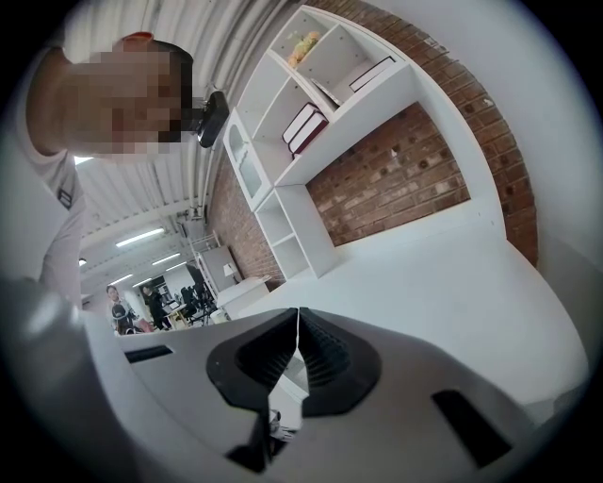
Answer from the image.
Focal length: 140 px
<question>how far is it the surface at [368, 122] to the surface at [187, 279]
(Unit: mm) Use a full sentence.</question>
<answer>The Euclidean distance from the surface at [368, 122] to the surface at [187, 279] measures 6727 mm.</answer>
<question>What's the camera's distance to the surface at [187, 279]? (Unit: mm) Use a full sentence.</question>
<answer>The distance between the lens and the surface at [187, 279] is 4644 mm.</answer>
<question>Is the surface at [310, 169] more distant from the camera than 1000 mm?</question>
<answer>nope</answer>
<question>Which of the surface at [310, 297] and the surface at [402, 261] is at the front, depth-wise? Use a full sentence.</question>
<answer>Between the surface at [310, 297] and the surface at [402, 261], the one that comes first in depth is the surface at [402, 261].</answer>
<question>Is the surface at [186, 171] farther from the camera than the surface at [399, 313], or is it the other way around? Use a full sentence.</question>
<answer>Of the two, the surface at [186, 171] and the surface at [399, 313], the farther is the surface at [186, 171].</answer>
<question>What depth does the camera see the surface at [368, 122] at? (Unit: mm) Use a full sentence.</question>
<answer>Judging by eye, the surface at [368, 122] is 430 mm from the camera.</answer>
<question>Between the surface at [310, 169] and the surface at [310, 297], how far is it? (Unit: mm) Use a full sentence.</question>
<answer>Measured in 3D, the distance from the surface at [310, 297] to the surface at [310, 169] is 607 mm.</answer>
